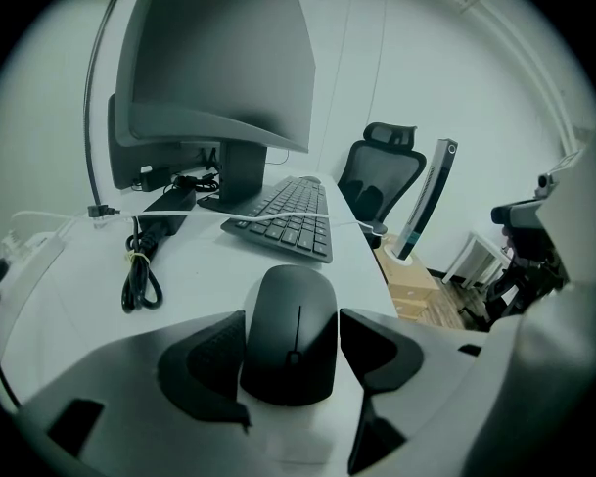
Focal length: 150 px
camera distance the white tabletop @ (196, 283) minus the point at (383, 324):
4.5 cm
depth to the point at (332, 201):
43.9 cm
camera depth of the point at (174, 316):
8.8 cm
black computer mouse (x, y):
(291, 338)
